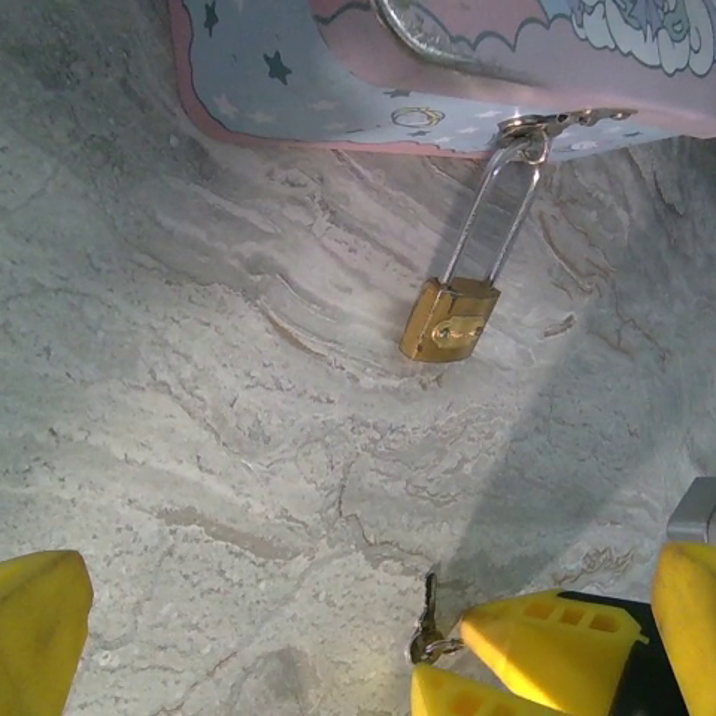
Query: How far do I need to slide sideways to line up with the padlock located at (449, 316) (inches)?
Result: Best guess: 1.1 inches to the right.
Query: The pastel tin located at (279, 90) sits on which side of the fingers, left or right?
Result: Looks like left.
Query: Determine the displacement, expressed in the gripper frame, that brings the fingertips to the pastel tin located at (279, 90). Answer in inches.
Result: It's 0.7 inches to the left, 2.7 inches up and 2.5 inches forward in the gripper's frame.
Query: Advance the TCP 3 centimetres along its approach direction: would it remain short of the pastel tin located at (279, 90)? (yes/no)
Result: yes
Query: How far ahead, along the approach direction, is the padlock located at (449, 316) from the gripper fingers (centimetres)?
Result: About 10.1 centimetres, forward only.
